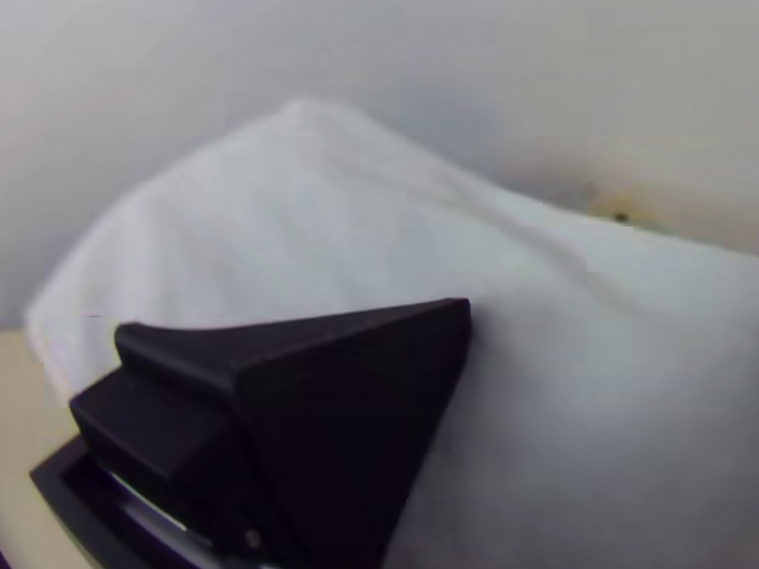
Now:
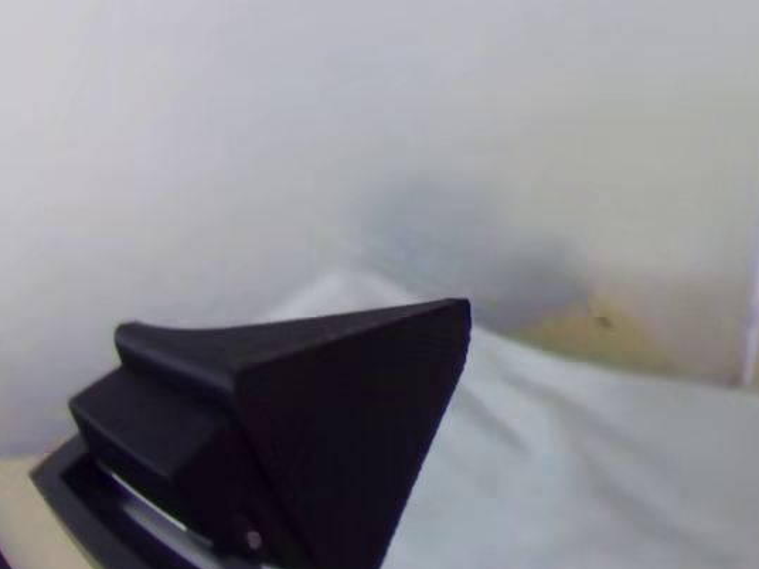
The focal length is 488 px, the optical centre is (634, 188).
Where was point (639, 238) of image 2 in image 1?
[663, 148]
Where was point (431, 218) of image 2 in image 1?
[439, 86]
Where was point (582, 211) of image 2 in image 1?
[607, 105]
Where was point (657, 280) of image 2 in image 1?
[674, 200]
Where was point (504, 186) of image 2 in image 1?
[527, 61]
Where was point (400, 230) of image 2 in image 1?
[401, 95]
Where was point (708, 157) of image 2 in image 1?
[749, 73]
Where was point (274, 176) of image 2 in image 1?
[269, 18]
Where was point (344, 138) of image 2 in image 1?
out of view
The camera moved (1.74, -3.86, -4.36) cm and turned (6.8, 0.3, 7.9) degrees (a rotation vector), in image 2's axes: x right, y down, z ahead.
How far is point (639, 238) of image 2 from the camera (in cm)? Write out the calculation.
Same point in image 1: (663, 148)
Lens distortion: small
Corrected for the turn = (663, 148) rotated by (-6.8, -0.3, -7.9) degrees = (659, 202)
Disparity in y = 202 − 238 = -36 px
Pixels from centre = 202 − 188 = 14 px
Depth = (focal length × move down − pixels from centre × move ahead) / disparity = (488 × (-3.86) − 14 × (-4.36)) / (-36) = (-1883.68 − (-61.04)) / (-36) = -1822.64 / (-36) = 50.6 cm
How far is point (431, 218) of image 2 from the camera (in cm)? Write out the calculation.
Same point in image 1: (439, 86)
Lens distortion: too large to triangulate
Estimated depth ≈ 36.8 cm
